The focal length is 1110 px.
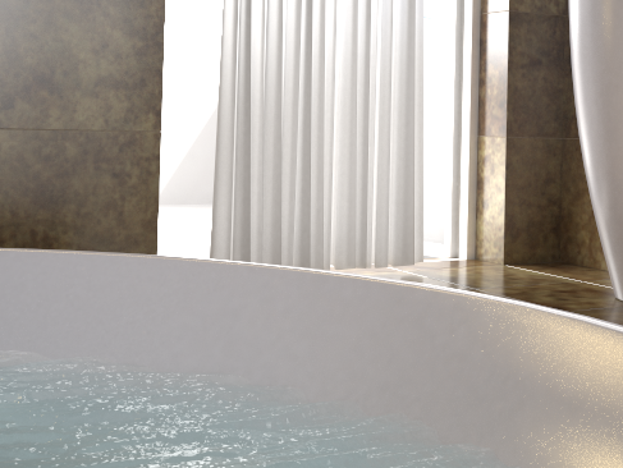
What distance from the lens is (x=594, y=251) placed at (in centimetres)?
305

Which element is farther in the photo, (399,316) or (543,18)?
(543,18)

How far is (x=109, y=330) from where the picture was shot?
1460mm

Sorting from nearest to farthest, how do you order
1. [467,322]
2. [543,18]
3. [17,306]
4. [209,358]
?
1. [467,322]
2. [209,358]
3. [17,306]
4. [543,18]

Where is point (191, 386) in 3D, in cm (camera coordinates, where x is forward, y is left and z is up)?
(133, 14, -17)

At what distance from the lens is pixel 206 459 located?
1.05 metres

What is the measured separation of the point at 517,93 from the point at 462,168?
284 mm

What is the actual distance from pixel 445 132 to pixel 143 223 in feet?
3.45

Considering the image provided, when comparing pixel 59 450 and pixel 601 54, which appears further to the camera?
pixel 601 54

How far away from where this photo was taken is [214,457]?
1059 mm

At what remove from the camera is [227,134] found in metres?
2.62

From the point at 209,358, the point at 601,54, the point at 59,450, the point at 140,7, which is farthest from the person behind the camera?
the point at 140,7

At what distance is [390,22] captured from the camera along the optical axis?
280cm

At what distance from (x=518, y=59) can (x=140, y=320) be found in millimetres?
1883

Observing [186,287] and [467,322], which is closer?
[467,322]

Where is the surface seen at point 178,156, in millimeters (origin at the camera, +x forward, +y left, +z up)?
(5240, 619, 369)

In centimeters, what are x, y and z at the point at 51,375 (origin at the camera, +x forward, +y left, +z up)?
(135, 30, -16)

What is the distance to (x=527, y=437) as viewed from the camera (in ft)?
3.44

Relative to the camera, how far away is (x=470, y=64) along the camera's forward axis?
3150 millimetres

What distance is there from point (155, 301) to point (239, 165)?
1.20m

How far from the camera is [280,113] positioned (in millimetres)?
2674

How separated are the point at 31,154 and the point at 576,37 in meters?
1.24

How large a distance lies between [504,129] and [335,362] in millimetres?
1893
